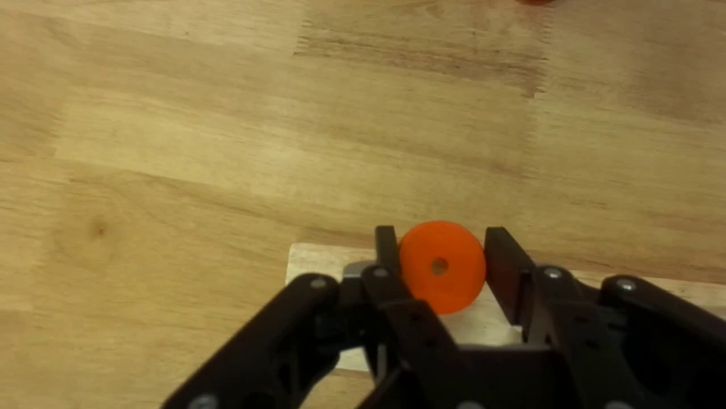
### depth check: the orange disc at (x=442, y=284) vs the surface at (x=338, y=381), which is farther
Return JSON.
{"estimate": "surface at (x=338, y=381)"}

